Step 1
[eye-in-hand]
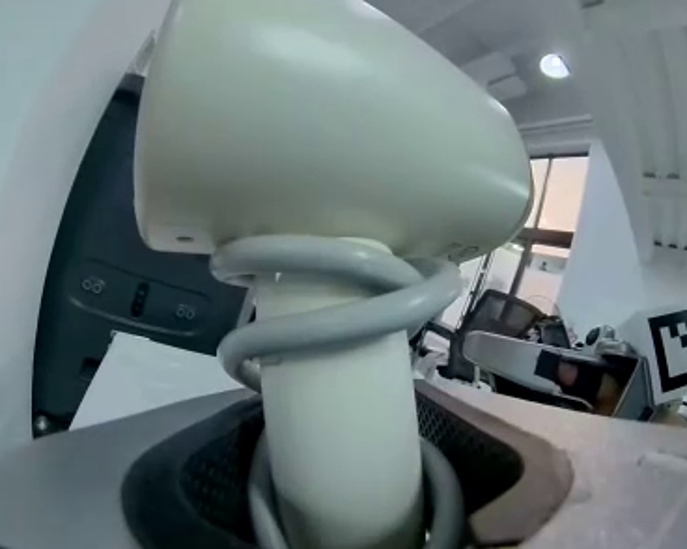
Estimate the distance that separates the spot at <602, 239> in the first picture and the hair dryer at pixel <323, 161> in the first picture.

544 centimeters

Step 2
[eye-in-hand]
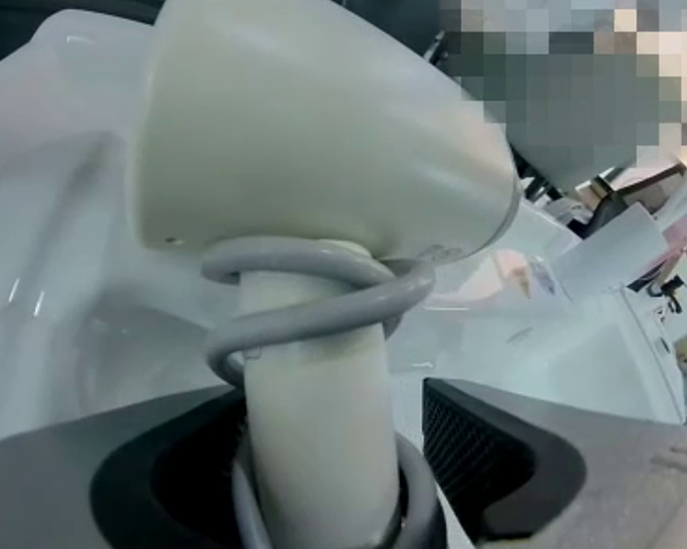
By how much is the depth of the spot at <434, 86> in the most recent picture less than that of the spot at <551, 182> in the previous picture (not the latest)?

481 centimeters

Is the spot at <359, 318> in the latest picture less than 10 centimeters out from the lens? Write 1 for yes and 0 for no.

1

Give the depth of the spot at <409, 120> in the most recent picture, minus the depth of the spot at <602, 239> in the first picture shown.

-349 centimeters

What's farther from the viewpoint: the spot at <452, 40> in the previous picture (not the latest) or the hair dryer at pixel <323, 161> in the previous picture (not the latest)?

the spot at <452, 40> in the previous picture (not the latest)

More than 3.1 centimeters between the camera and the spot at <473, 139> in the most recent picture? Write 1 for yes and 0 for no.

1

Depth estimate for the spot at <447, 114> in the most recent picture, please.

6 centimeters

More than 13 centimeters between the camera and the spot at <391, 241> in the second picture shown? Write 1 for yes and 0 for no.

0

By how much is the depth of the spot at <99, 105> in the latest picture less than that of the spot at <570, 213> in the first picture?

438 centimeters

